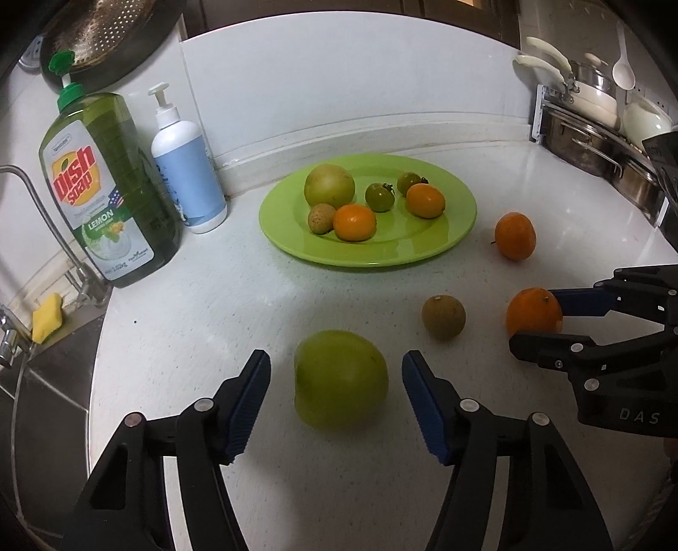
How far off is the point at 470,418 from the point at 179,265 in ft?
0.933

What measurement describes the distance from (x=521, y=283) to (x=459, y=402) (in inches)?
6.05

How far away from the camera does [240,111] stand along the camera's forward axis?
0.270m

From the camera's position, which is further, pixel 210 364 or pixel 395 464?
pixel 210 364

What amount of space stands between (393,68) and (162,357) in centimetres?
46.9

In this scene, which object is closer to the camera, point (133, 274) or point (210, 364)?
point (210, 364)

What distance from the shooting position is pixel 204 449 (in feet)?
0.174

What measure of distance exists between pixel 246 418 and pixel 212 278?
0.571ft

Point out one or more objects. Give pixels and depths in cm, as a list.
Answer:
- green apple (341, 379): 10.1 cm

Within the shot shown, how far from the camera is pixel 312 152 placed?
33.8cm

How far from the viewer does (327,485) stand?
105mm

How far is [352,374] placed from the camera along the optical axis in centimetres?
10.3

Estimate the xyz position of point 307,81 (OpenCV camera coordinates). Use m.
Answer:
(-0.039, -0.281, 0.272)

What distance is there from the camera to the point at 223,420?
67mm

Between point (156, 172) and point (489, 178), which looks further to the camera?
point (489, 178)

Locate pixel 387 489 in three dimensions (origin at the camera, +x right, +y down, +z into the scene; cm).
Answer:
(2.5, 10.0, 9.9)

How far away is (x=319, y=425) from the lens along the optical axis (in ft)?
0.338

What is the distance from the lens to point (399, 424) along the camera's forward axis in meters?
0.123
